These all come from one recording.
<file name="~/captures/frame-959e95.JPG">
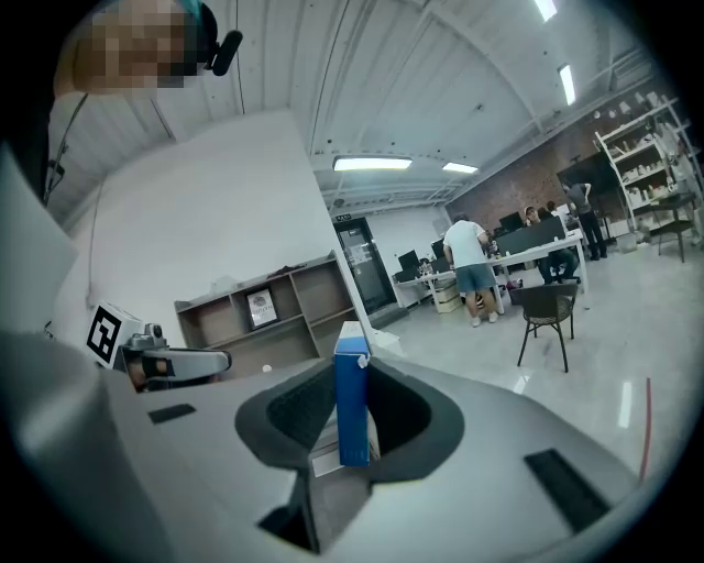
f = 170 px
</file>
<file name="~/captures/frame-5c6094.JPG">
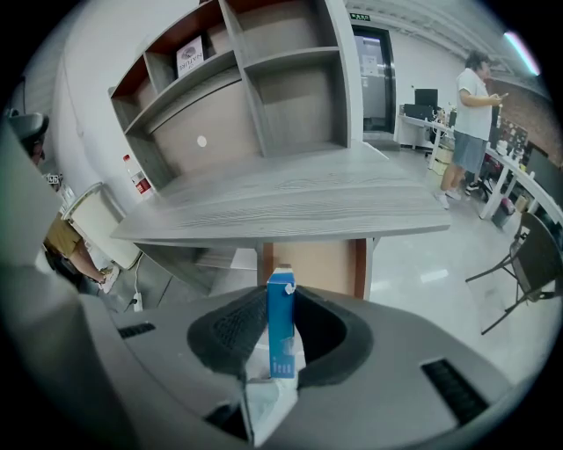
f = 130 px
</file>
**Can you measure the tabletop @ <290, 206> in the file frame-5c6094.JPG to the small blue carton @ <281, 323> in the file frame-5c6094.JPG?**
approximately 13.5 cm

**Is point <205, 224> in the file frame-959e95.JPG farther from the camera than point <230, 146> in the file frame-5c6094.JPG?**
yep

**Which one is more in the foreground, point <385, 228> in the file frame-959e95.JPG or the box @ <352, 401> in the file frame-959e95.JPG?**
the box @ <352, 401> in the file frame-959e95.JPG

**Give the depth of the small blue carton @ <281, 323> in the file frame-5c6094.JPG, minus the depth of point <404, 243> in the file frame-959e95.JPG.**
-409.8 cm

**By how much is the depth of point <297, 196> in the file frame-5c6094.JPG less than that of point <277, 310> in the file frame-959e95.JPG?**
62.7 cm

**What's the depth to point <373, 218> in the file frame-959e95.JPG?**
approximately 406.4 cm

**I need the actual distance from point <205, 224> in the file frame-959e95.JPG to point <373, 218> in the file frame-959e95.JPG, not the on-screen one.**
approximately 378.9 cm

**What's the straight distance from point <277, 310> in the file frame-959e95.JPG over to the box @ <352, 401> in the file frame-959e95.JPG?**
approximately 82.0 cm

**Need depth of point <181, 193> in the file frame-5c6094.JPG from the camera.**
approximately 34.6 cm

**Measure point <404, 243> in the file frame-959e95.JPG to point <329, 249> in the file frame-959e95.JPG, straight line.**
approximately 362.4 cm

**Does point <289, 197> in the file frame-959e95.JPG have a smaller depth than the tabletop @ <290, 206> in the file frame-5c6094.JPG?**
nope

